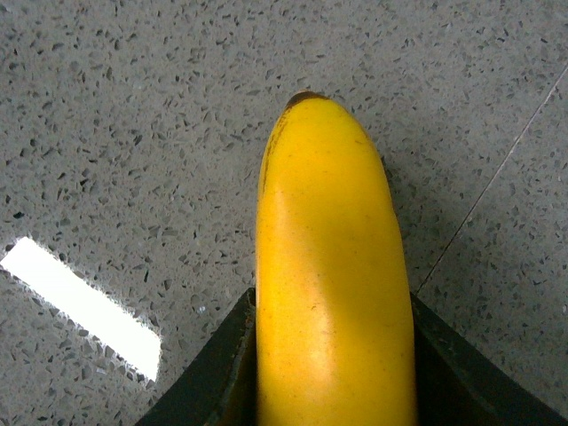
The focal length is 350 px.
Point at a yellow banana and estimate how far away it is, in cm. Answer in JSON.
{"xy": [335, 341], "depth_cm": 6.7}
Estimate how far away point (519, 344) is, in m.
0.116
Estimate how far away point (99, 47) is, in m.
0.114
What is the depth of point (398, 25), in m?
0.128
